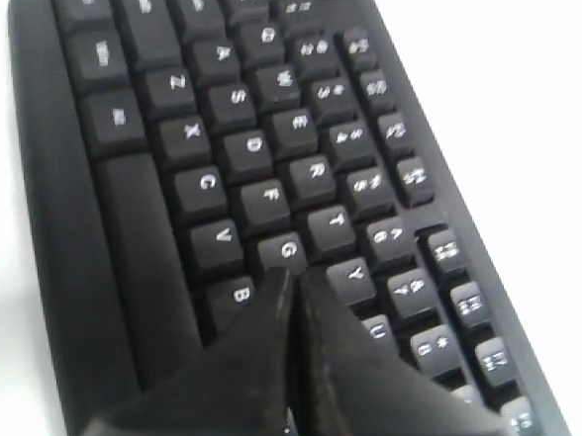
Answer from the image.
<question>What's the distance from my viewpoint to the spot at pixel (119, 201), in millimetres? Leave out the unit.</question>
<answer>151</answer>
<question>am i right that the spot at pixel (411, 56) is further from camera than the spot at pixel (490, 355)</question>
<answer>yes</answer>
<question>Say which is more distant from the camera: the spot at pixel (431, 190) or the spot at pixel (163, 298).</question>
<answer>spot at pixel (431, 190)</answer>
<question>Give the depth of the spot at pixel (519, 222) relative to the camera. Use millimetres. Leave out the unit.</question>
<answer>215</answer>
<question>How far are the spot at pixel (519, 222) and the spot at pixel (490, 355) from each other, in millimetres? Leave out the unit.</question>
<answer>75</answer>
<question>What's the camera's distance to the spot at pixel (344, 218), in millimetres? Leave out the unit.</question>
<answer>167</answer>
